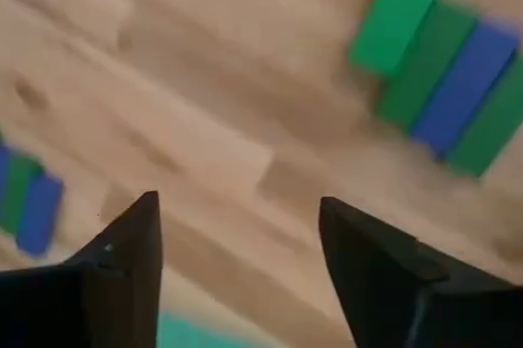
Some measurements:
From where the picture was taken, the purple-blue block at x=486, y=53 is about 20 cm away.
